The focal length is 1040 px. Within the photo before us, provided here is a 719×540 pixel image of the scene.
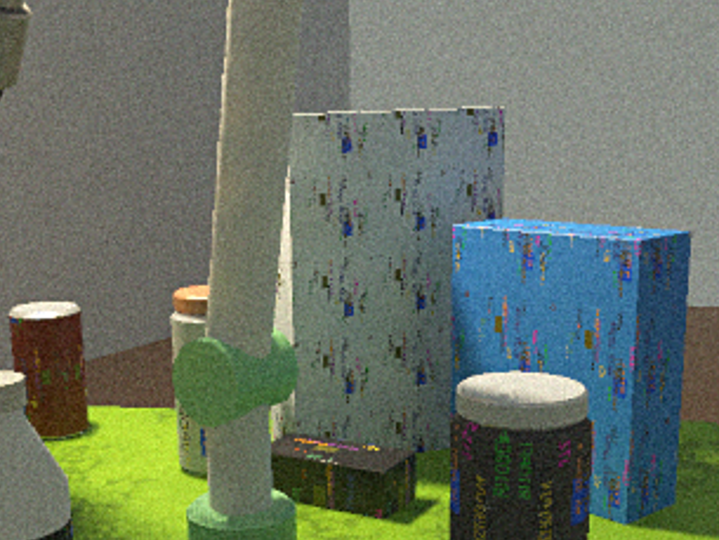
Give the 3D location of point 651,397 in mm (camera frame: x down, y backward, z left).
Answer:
(90, -746, -203)

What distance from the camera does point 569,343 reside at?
762 mm

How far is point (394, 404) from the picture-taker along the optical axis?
88.7cm

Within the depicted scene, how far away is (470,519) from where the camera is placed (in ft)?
1.845

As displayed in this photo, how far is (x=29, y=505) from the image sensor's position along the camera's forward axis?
0.454 metres

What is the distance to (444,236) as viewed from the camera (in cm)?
88.5

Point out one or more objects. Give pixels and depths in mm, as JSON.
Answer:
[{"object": "box", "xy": [342, 475], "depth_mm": 761}, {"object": "jar", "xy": [519, 510], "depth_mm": 548}]

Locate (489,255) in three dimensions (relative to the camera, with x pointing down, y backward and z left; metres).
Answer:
(-0.010, -0.808, -0.097)

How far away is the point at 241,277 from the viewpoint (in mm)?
639

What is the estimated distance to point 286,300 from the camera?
848 mm

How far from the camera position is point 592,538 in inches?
28.32
